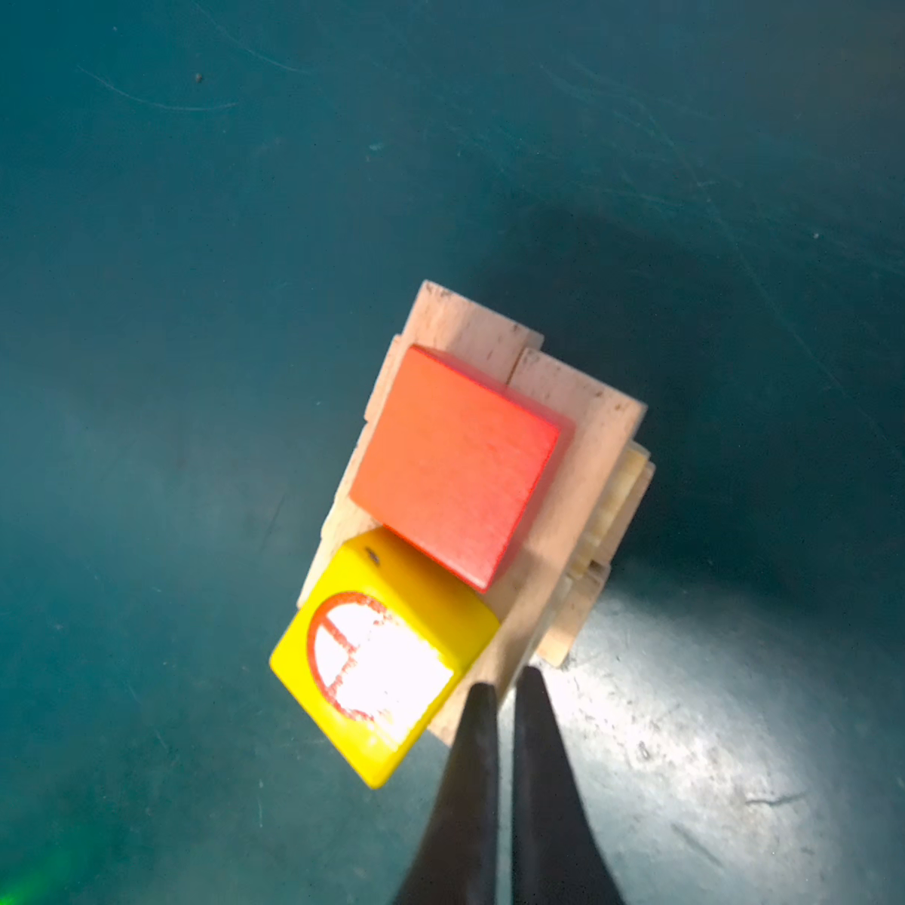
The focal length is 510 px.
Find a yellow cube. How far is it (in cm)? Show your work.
Pixel: (391, 630)
Opposite edges: (305, 602), (442, 703)
Size in pixels = sqrt((442 - 305)^2 + (703 - 602)^2) = 170 px
Real size ≈ 2.9 cm
Depth = focal length * real size / size in pixels = 510 * 2.9 / 170 = 8.7 cm
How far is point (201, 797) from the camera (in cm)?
18.7
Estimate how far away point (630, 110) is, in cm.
13.0
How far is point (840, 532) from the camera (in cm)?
11.6
